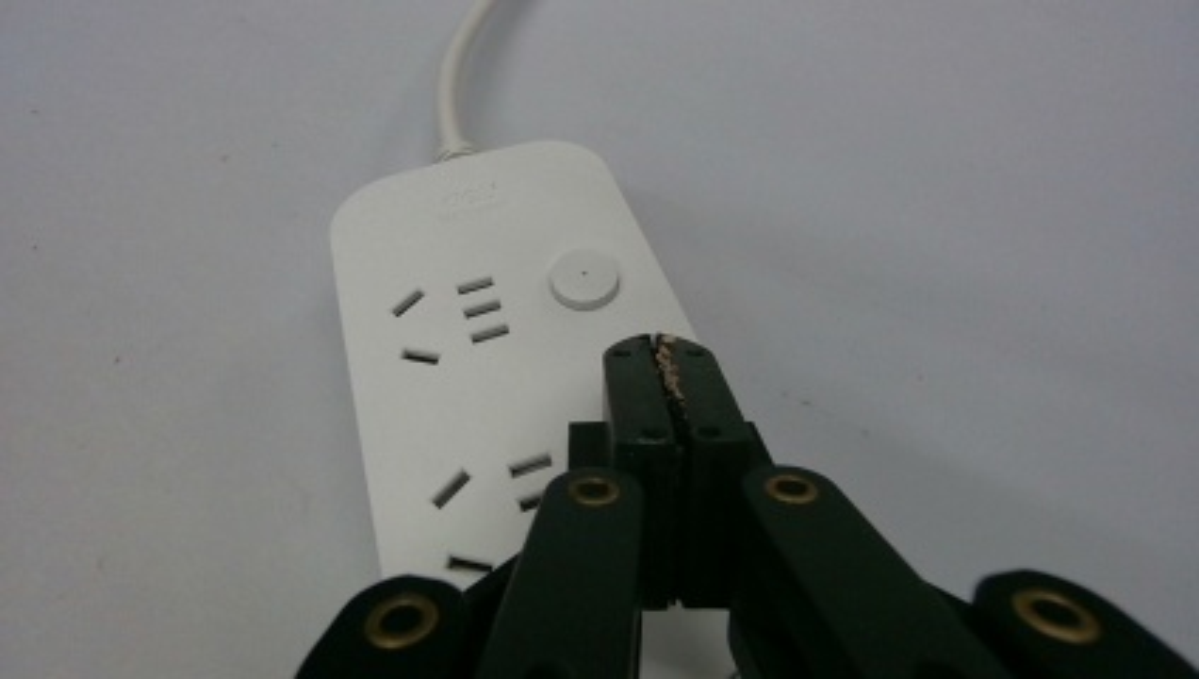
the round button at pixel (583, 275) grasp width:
1.4 cm
